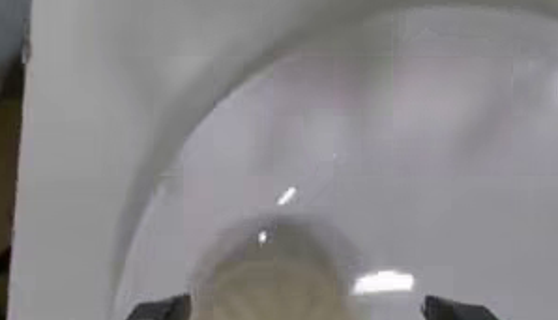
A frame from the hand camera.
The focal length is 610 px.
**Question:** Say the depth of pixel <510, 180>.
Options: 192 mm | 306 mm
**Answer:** 306 mm

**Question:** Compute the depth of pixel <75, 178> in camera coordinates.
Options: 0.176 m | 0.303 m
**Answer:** 0.303 m

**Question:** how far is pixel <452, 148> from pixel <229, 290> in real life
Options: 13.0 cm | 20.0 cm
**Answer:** 13.0 cm

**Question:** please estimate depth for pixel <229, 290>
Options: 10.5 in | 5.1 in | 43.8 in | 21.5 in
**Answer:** 10.5 in

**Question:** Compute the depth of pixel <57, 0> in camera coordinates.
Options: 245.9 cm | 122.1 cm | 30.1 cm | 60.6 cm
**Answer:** 30.1 cm

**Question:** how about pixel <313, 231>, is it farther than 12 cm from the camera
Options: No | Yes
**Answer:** Yes

